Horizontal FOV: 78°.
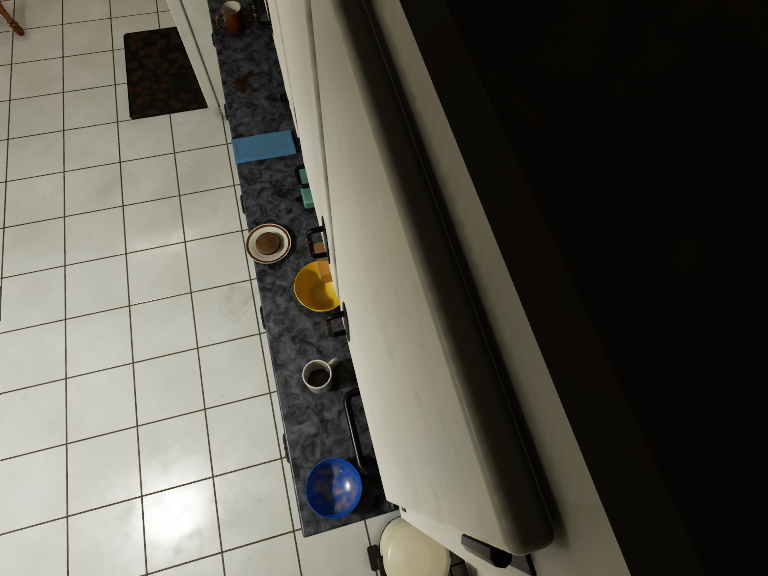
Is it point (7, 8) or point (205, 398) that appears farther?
point (7, 8)

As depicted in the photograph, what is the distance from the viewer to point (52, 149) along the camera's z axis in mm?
2775

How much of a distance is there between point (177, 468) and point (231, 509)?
0.313 m

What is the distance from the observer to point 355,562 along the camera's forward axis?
202.3cm

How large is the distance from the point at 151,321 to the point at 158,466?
710 mm

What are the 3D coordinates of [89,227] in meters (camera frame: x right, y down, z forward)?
(-1.621, -0.333, 2.586)

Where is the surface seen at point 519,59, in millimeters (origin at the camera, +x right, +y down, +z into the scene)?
(52, -87, 179)

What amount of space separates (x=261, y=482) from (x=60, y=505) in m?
0.863

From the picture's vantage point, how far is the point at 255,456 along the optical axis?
216.9 centimetres

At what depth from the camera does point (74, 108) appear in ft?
9.518

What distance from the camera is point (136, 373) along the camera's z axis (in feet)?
7.511

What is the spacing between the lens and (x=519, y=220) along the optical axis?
0.494 ft

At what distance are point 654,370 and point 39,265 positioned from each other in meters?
3.024

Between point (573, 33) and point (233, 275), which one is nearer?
point (573, 33)

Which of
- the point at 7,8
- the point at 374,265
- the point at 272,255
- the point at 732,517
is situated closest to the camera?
the point at 732,517

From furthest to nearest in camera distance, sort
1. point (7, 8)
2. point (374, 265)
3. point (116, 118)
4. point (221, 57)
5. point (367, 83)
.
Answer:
point (7, 8)
point (116, 118)
point (221, 57)
point (374, 265)
point (367, 83)

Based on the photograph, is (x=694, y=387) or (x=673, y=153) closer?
(x=694, y=387)

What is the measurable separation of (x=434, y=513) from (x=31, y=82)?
12.430ft

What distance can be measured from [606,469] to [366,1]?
237mm

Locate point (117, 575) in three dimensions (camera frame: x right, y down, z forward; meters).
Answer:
(-1.112, 1.199, 1.961)

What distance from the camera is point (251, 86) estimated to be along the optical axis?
1.852 m

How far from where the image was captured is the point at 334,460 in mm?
1281

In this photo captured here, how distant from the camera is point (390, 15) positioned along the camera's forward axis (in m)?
0.205
